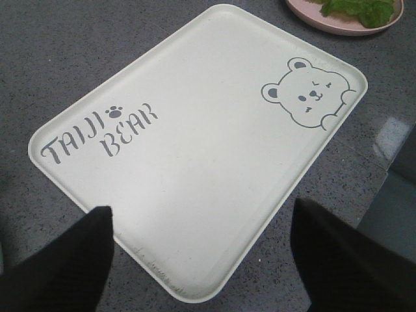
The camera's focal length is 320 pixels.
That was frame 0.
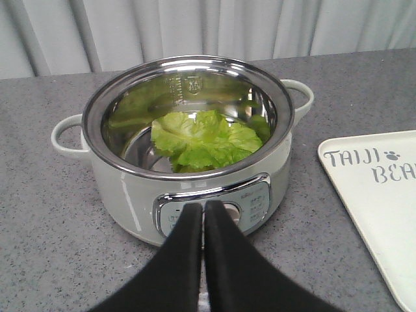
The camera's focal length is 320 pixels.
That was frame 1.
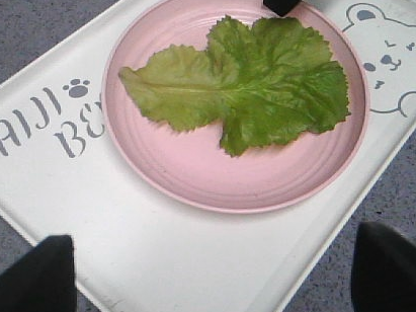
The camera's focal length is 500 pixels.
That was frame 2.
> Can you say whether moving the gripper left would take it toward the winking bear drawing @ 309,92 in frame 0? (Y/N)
N
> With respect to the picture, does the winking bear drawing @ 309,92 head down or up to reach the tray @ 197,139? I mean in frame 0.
down
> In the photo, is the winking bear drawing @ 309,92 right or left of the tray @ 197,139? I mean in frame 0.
right
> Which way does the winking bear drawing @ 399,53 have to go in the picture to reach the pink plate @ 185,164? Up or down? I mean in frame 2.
down
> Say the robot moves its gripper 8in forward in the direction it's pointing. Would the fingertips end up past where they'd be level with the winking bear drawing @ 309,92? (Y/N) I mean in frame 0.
N
